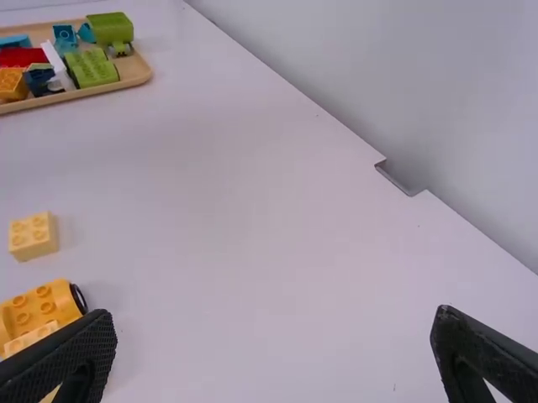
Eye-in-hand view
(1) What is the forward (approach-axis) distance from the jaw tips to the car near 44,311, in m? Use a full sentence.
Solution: Counting only the direction the gripper points, the car near 44,311 is ahead of the jaw tips by 0.118 metres.
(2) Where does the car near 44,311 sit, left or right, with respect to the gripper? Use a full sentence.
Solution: For alignment with the car near 44,311, the direction of travel is left.
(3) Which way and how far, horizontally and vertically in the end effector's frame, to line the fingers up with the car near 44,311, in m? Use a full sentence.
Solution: The sideways and vertical offset from the gripper's axis to the car near 44,311 is 0.174 metres to the left and 0.109 metres down.
